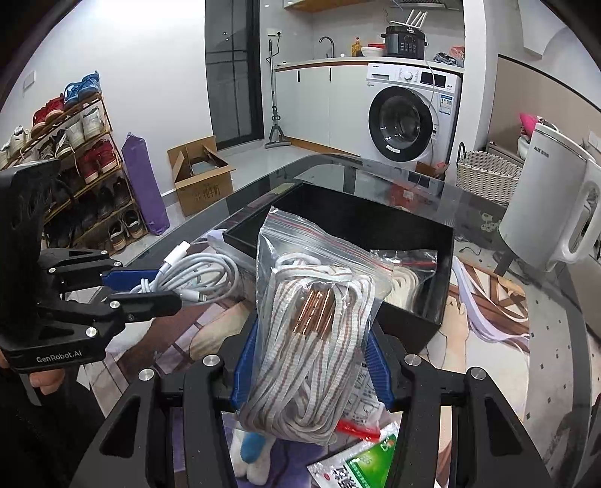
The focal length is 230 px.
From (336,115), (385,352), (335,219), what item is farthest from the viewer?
(336,115)

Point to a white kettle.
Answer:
[548, 210]

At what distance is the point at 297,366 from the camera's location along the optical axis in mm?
102

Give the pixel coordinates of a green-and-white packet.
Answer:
[360, 461]

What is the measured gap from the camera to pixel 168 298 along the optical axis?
0.132m

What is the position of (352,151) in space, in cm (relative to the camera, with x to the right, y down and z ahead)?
(32.2, -86.5, 167.0)

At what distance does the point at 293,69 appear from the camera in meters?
1.585

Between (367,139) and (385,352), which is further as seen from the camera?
(367,139)

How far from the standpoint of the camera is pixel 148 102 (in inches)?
33.20

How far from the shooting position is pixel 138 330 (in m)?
0.186

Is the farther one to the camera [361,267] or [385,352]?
[361,267]

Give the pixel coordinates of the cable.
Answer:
(203, 277)

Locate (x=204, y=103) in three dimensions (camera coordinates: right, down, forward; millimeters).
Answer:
(-674, -991, 1089)

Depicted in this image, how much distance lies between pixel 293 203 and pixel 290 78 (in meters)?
2.181

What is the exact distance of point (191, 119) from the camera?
110.1 centimetres

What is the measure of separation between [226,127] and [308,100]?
833mm

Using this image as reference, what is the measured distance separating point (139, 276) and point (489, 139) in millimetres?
1878

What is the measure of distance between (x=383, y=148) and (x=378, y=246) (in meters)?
1.298

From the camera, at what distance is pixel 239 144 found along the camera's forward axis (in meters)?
2.067

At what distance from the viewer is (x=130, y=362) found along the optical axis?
0.158 metres
